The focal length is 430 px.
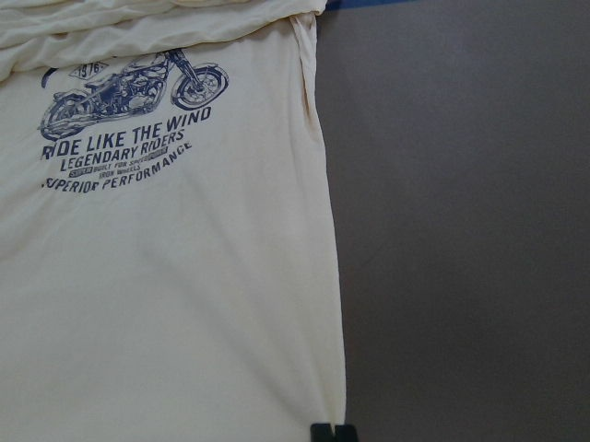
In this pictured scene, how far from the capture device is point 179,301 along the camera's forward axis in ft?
1.038

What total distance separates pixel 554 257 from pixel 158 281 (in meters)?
0.287

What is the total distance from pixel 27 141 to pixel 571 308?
1.491ft

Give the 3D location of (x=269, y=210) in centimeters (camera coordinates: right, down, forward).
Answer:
(-2.0, -0.7, 32.4)

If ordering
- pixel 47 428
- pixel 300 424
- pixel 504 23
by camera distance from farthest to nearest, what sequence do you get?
pixel 504 23 → pixel 47 428 → pixel 300 424

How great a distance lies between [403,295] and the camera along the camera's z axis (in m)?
0.303

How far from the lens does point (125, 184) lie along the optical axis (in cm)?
35.5

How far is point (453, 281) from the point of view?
11.86 inches

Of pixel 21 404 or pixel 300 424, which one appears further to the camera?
pixel 21 404

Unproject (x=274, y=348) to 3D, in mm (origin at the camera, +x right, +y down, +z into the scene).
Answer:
(-15, 89, 292)

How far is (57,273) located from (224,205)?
0.480ft

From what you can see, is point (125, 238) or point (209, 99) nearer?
point (125, 238)

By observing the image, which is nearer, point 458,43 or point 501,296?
point 501,296

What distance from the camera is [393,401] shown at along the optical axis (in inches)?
11.26

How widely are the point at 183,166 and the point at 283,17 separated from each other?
159mm

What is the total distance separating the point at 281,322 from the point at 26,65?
0.347m

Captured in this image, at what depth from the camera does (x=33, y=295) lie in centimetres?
34.0

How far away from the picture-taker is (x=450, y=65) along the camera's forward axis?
0.346 m

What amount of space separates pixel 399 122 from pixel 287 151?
9.2cm

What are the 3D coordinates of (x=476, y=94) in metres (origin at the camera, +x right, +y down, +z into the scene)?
(0.142, -0.099, 0.337)

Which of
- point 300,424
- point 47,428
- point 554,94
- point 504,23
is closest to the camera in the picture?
point 300,424

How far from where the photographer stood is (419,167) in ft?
1.073

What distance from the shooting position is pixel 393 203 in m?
0.322
